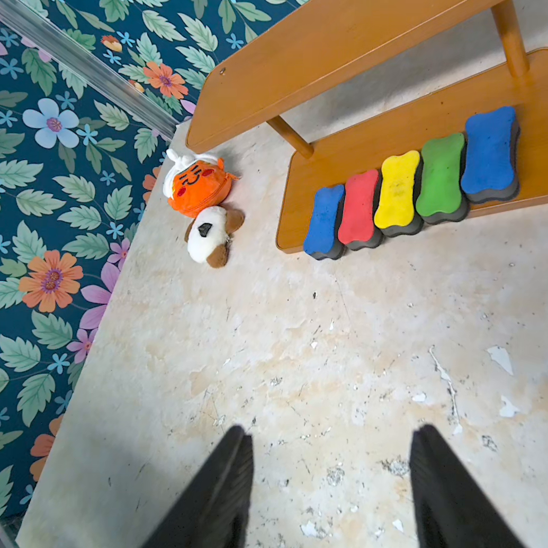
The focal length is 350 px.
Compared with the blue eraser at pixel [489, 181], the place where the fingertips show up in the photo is lower.
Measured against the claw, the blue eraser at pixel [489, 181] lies right.
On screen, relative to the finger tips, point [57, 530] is lower.
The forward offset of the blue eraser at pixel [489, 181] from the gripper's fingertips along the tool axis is 18.8 centimeters.
